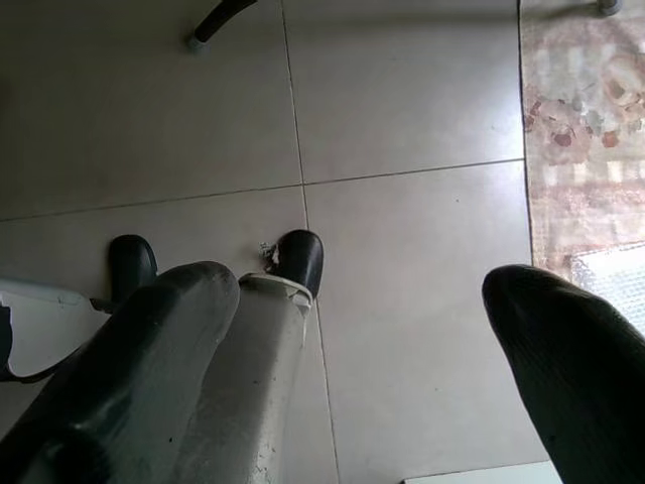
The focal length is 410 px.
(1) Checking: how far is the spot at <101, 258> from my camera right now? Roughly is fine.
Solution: 64 centimetres
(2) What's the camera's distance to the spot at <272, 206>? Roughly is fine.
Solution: 64 centimetres
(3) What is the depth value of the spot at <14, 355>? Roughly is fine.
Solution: 36 centimetres
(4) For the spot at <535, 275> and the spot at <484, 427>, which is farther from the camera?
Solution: the spot at <484, 427>
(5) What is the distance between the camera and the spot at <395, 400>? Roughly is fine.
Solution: 67 centimetres
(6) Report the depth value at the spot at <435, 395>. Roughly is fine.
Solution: 67 centimetres
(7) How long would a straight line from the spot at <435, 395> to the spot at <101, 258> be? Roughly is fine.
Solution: 58 centimetres
